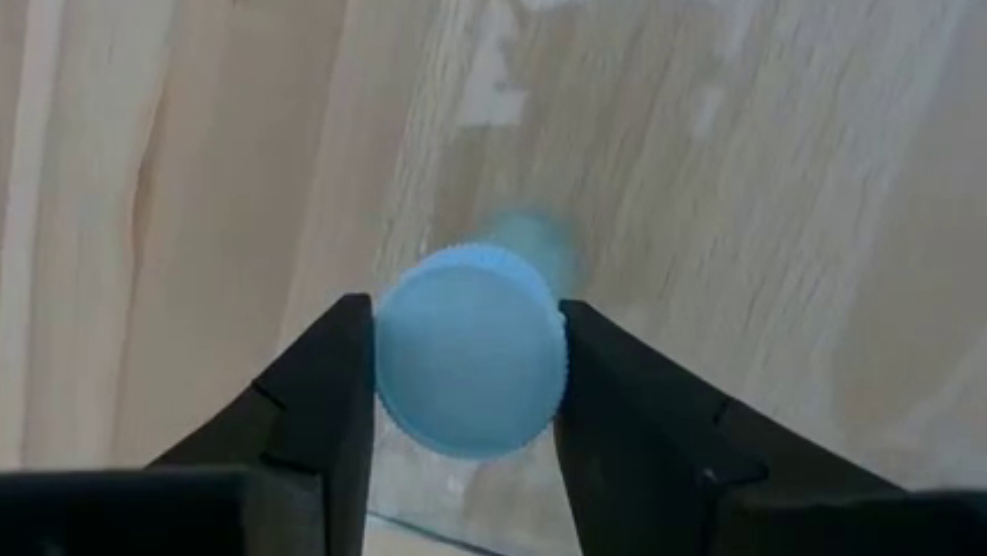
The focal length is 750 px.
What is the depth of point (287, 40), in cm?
19.7
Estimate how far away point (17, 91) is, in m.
0.217
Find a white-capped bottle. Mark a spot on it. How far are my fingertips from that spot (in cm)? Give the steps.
Where the fingertips would meet: at (474, 341), depth ≈ 11.0 cm
White-capped bottle: at (466, 349), depth ≈ 8.9 cm
Ahead = object depth - fingertip depth = 8.9 - 11.0 = -2.1 cm
Right of the fingertips ≈ -0.3 cm
Down from the fingertips ≈ -0.3 cm
Distance = √(ahead² + right² + down²) = √((-2.1)² + (-0.3)² + (-0.3)²) = 2.1 cm
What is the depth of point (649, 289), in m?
0.147
